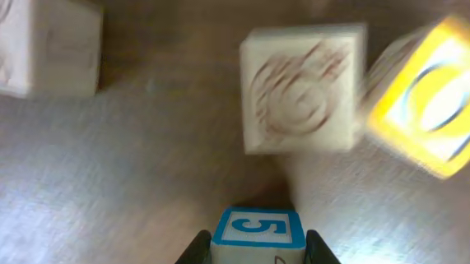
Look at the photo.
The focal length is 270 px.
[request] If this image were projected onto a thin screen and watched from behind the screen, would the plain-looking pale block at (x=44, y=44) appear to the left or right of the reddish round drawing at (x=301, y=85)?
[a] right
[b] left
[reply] a
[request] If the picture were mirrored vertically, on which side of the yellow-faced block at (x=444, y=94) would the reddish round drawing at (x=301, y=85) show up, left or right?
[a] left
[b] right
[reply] a
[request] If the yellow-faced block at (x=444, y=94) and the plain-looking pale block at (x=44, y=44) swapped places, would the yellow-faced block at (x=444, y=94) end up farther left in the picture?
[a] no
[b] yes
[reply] b
